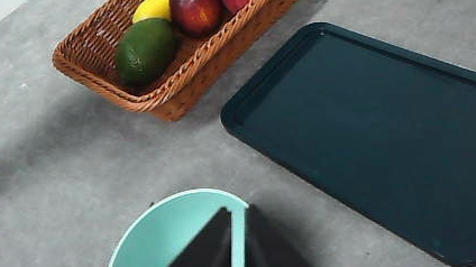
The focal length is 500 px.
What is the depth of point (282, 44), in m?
0.552
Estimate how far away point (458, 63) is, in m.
0.461
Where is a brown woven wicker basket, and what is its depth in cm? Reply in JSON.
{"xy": [249, 30], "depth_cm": 54.0}
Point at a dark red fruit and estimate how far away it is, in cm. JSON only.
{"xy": [195, 5], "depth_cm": 55.1}
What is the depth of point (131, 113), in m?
0.555
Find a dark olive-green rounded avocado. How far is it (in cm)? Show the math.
Location: (145, 51)
Edge pixels: (122, 35), (165, 69)
Size in the image = sqrt((165 - 122)^2 + (69 - 35)^2) = 55 px
Actual size: about 6.0 cm
Depth = focal length * actual size / size in the image = 500 * 6.0 / 55 = 54.5 cm
